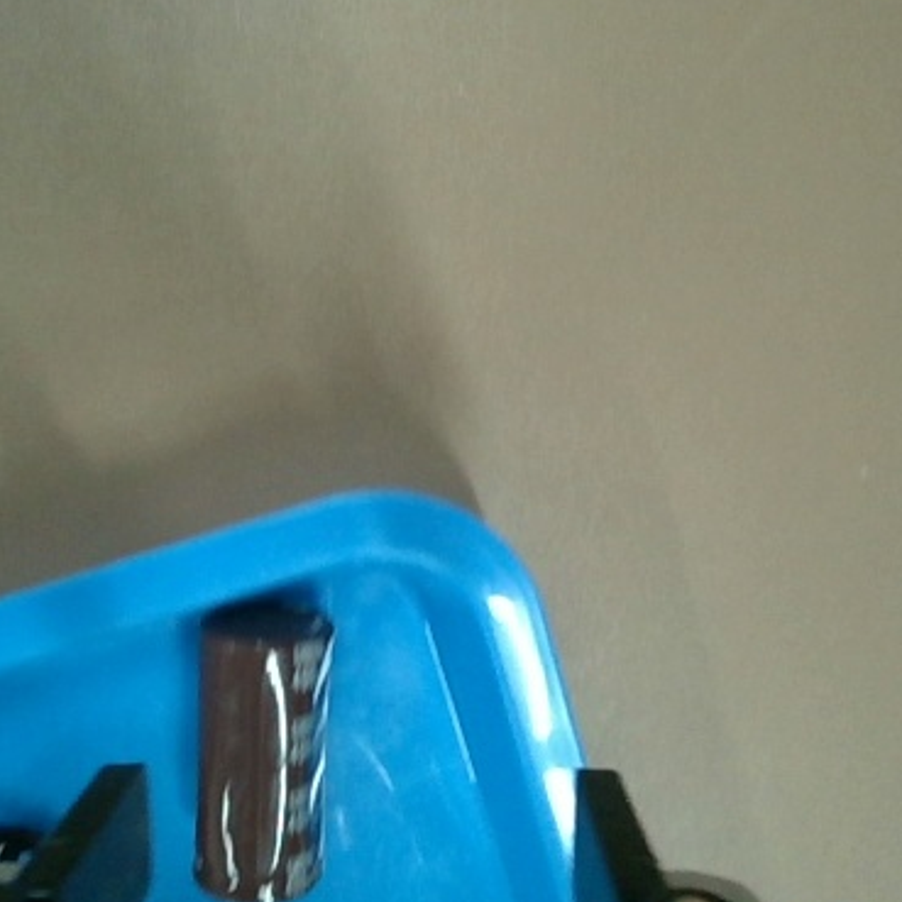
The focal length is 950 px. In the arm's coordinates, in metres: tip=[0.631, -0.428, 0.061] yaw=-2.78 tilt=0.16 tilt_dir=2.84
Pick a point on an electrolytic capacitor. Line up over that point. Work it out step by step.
Electrolytic capacitor: at (265, 751)
Where the gripper would land: (341, 690)
Error right in the picture ~ -0.017 m
Error up in the picture ~ -0.001 m
Picture right, in the arm's axes = (cos(yaw), sin(yaw)) = (cos(-2.78), sin(-2.78)) = (-0.935, -0.354)
Picture up, in the arm's axes = (-sin(yaw), cos(yaw)) = (0.354, -0.935)
Move = error right * picture right + error up * picture up = -0.017 * (-0.935, -0.354) + (-0.001) * (0.354, -0.935) = (0.016, 0.007) m
New position = tip + move = (0.631, -0.428) + (0.016, 0.007) = (0.647, -0.421) m
Length of the move = sqrt(0.016**2 + 0.007**2) = 0.017 m
Already lined up (within 0.02 m)? 0.017 < 0.02, so yes
